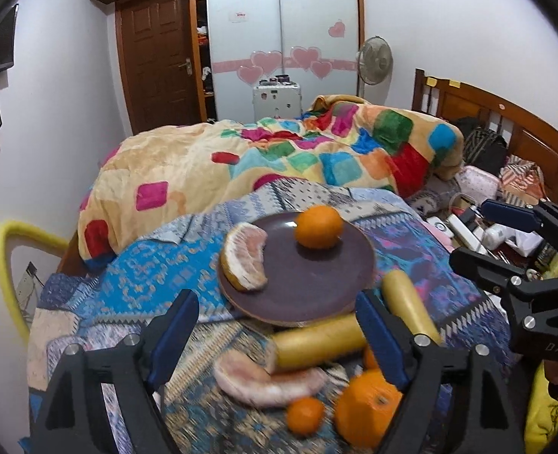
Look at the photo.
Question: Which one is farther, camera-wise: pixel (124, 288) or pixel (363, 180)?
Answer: It would be pixel (363, 180).

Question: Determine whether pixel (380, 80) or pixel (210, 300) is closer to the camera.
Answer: Going with pixel (210, 300).

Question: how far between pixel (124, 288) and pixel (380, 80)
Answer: Around 2.035 m.

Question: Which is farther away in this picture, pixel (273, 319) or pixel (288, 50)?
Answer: It would be pixel (288, 50).

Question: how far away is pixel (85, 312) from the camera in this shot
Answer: Around 0.344 m.

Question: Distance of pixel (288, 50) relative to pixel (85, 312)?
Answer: ~2.171 m

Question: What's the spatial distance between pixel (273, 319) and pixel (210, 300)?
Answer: Estimated: 0.087 m.

